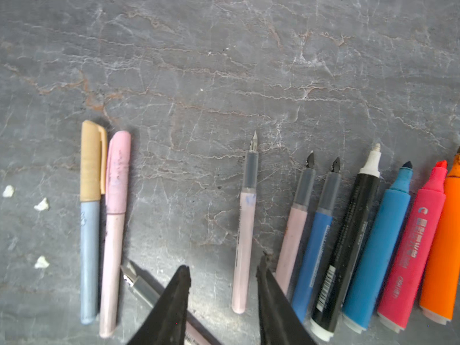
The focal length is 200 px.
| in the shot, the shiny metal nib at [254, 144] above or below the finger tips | above |
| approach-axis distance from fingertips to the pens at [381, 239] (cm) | 4.0 |
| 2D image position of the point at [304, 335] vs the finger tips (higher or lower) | lower |
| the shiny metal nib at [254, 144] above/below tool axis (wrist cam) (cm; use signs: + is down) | -3.1 |
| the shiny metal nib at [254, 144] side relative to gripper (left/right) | right |
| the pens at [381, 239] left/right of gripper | right |
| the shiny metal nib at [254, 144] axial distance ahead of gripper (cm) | 8.7 |
